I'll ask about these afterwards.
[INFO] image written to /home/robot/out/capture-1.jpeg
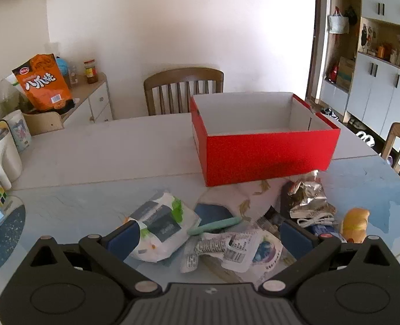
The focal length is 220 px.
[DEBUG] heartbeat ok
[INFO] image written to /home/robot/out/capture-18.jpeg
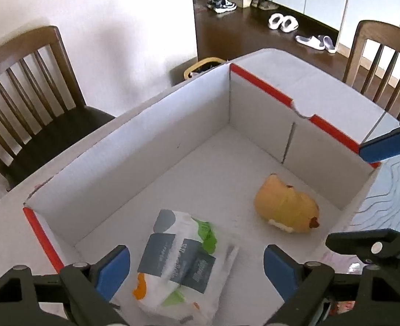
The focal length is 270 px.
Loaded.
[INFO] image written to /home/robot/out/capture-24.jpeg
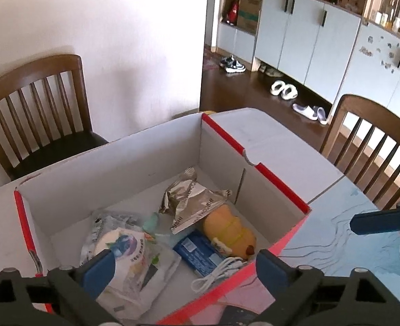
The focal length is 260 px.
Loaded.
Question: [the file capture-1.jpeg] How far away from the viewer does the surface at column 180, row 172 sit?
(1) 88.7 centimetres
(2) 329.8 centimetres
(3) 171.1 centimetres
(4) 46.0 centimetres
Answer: (4)

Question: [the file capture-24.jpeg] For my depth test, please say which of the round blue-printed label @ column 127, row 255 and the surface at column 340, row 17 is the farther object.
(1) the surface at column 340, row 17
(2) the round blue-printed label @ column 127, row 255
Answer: (1)

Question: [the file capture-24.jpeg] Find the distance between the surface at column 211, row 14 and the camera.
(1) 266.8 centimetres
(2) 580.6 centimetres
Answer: (1)

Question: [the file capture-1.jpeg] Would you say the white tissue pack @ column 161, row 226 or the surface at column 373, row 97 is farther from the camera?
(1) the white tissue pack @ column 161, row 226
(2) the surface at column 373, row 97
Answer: (2)

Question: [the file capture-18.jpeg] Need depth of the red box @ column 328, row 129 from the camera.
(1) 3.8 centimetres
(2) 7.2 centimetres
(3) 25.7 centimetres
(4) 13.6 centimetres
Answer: (3)

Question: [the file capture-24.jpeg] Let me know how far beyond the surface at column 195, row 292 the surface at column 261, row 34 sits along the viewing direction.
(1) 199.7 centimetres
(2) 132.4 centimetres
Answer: (1)

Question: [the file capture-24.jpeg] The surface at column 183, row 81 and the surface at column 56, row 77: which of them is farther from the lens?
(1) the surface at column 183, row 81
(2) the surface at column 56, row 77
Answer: (1)

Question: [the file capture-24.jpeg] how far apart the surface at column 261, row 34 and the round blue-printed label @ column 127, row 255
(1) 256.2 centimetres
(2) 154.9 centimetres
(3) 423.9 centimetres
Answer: (1)

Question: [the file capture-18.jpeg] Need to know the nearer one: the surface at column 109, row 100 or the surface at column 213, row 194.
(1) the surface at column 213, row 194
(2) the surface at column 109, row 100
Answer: (1)

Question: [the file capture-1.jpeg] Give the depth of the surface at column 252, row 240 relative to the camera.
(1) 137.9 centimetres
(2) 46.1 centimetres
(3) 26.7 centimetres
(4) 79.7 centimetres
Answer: (3)

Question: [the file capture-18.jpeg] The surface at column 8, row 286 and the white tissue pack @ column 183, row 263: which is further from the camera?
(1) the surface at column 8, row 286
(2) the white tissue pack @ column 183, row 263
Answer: (2)

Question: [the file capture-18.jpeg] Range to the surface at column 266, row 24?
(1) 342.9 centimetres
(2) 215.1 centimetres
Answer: (2)

